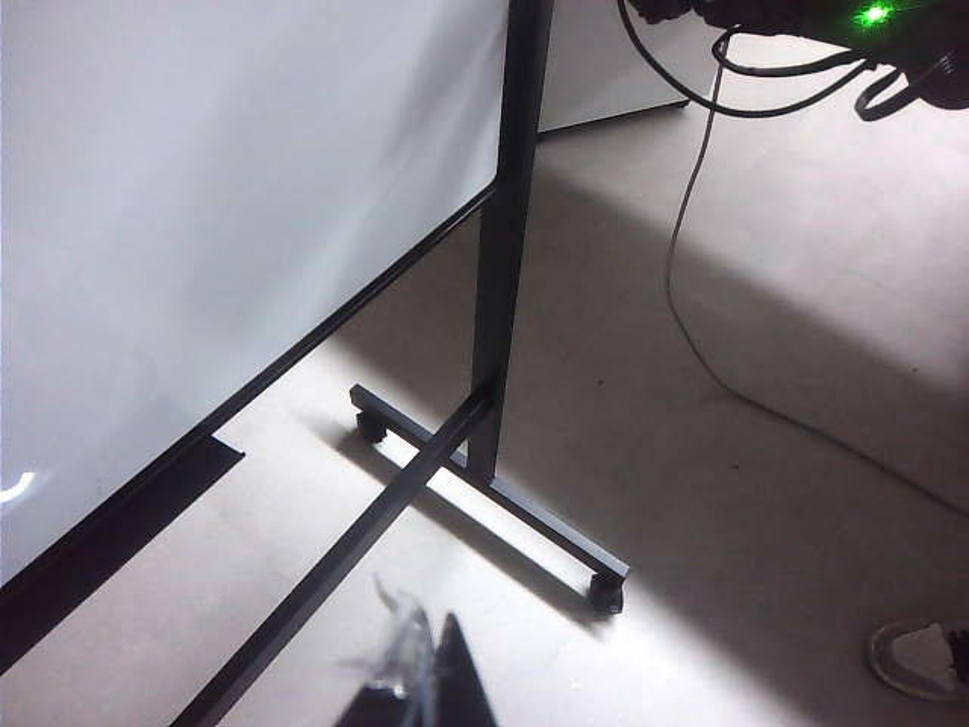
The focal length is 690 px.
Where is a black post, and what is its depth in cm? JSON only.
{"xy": [503, 296], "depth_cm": 72.4}
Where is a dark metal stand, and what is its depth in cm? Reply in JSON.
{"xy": [476, 423], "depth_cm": 87.2}
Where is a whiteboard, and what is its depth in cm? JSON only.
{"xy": [223, 162], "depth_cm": 33.3}
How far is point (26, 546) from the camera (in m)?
0.35
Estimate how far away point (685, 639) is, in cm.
103.2
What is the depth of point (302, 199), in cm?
39.3
